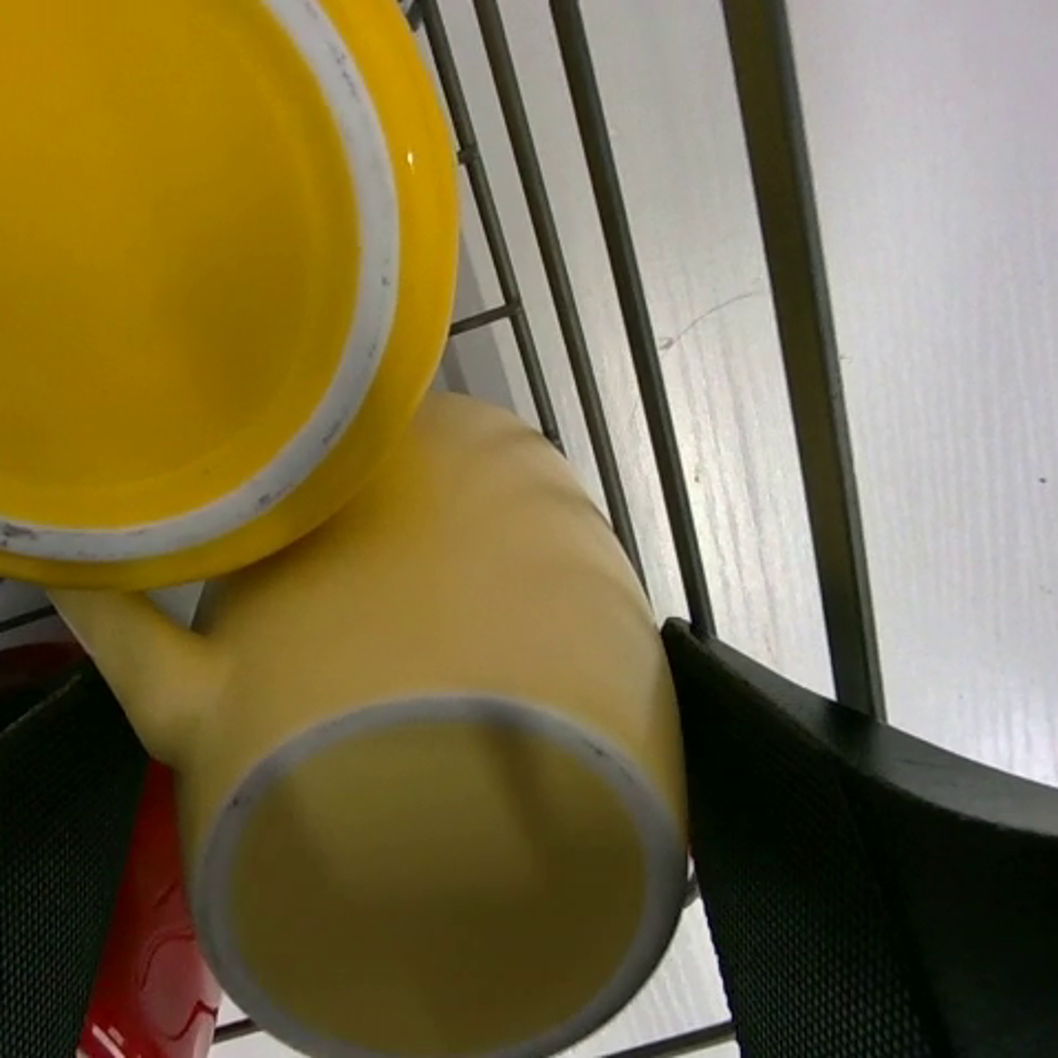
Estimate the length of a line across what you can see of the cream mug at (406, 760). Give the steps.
Actual size ≈ 6.5 cm
Edge pixels: (183, 858), (662, 650)
Size in pixels = √((662 − 183)² + (858 − 650)²) = 522 px
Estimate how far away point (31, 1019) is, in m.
0.100
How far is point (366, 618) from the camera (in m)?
0.100
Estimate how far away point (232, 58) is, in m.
0.081
